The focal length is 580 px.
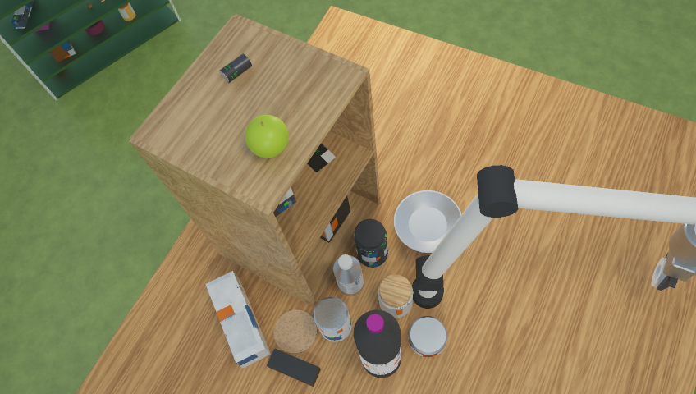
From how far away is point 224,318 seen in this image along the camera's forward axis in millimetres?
1294

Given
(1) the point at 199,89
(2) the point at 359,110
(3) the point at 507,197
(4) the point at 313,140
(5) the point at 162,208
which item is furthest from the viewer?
(5) the point at 162,208

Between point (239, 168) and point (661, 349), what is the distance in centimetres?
97.6

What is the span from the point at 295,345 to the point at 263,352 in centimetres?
7.5

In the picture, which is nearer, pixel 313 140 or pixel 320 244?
pixel 313 140

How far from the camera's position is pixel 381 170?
1.500 metres

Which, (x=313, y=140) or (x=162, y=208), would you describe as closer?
(x=313, y=140)

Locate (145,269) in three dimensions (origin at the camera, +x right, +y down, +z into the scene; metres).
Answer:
(-0.855, 0.307, 2.464)

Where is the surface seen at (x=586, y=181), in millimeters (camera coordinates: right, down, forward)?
(587, -37, 1436)

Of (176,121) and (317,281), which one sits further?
(317,281)

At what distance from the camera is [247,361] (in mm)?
1279

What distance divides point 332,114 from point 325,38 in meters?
0.825

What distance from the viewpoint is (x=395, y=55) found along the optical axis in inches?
65.35

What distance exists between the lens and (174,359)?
4.359 ft

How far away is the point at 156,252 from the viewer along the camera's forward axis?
2.495 metres

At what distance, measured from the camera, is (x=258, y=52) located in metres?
1.024

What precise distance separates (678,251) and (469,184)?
1.728 feet

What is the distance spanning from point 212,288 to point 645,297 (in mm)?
973

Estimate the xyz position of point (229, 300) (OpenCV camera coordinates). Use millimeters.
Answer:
(-267, 232, 1313)

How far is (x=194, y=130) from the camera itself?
963 mm

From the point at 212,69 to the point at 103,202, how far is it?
1.844 meters

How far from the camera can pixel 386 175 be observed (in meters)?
1.492

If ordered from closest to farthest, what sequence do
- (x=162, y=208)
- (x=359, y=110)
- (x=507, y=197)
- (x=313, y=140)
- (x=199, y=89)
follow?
(x=507, y=197)
(x=313, y=140)
(x=199, y=89)
(x=359, y=110)
(x=162, y=208)
